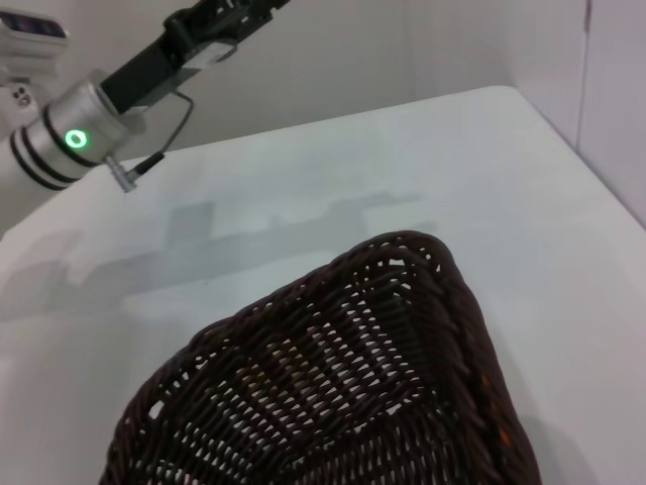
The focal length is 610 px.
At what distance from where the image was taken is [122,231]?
2.206ft

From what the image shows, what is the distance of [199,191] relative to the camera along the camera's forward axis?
705mm

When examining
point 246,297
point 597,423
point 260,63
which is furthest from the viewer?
point 260,63

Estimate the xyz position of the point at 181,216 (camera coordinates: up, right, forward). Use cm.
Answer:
(3.0, -16.3, 67.0)

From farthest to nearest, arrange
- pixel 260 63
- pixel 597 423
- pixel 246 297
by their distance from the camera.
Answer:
pixel 260 63
pixel 246 297
pixel 597 423

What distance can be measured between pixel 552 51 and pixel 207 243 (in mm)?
403

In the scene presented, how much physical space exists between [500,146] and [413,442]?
37.7 centimetres

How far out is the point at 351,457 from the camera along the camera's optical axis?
0.393 metres

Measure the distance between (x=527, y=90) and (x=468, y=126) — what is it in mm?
91

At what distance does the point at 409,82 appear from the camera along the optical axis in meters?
0.916

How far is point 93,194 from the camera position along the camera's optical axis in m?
0.750

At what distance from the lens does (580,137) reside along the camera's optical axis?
61.0 centimetres

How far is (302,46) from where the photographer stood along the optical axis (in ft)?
2.856

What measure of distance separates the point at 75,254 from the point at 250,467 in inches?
14.43

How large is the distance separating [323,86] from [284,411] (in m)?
0.624

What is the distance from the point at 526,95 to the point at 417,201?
24.3 cm

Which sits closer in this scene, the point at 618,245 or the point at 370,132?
the point at 618,245

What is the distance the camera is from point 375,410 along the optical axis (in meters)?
0.407

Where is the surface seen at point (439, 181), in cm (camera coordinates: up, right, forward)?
(6.3, 11.1, 62.0)

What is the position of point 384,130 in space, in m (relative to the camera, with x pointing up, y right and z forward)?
(0.135, 0.065, 0.731)

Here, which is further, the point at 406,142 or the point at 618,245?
the point at 406,142

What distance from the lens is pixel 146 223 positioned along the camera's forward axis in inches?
26.59

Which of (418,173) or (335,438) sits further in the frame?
(418,173)
